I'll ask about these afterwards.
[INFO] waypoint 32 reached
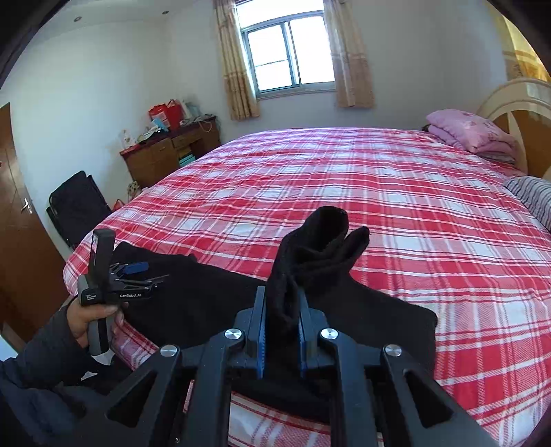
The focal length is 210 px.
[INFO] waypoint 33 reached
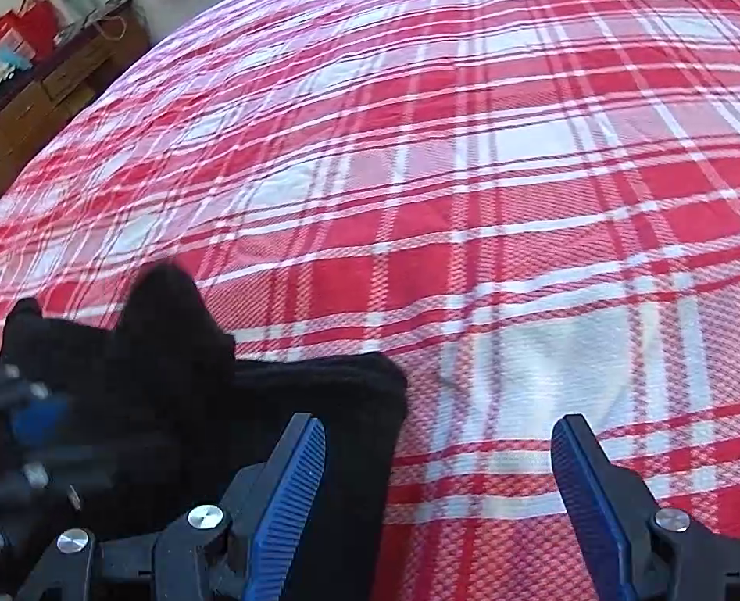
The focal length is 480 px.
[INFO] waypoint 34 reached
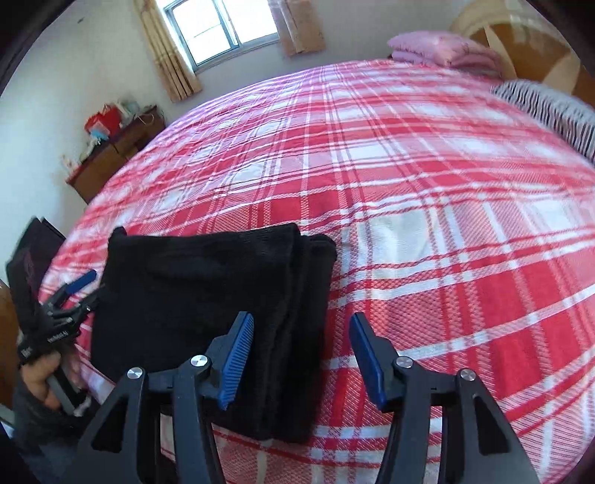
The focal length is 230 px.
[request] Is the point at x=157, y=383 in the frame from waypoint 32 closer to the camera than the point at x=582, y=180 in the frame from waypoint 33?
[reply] yes
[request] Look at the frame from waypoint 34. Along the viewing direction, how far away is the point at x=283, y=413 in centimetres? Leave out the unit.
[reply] 10.2
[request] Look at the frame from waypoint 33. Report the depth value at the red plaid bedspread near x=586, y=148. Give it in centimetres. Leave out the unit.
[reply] 23.2
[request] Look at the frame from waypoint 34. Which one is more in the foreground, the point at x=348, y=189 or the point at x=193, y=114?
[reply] point at x=348, y=189
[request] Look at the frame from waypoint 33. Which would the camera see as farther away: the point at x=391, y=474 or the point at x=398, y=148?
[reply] point at x=398, y=148
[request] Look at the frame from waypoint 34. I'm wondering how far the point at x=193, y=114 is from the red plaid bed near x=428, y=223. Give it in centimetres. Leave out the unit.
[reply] 133.0
